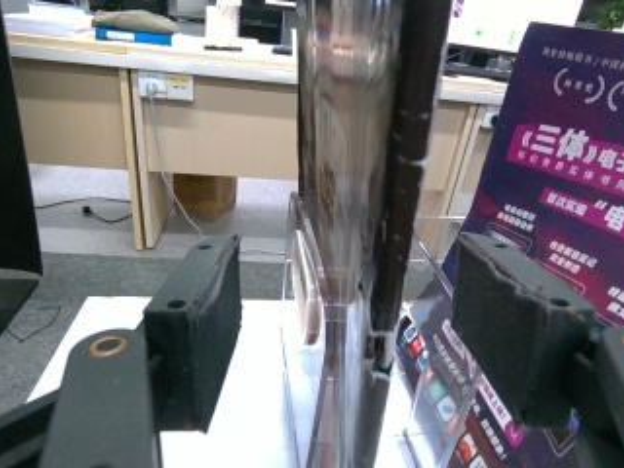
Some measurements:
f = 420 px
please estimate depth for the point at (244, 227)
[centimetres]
Roughly 193.7 cm.
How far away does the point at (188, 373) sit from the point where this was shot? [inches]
Around 2.8 in.
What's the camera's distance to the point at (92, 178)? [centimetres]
Around 219.5 cm.
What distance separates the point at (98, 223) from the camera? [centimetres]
The depth is 181.4 cm.
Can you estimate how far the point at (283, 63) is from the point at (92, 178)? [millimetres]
Around 1321 mm, point to point.
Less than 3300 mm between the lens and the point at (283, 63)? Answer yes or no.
Yes
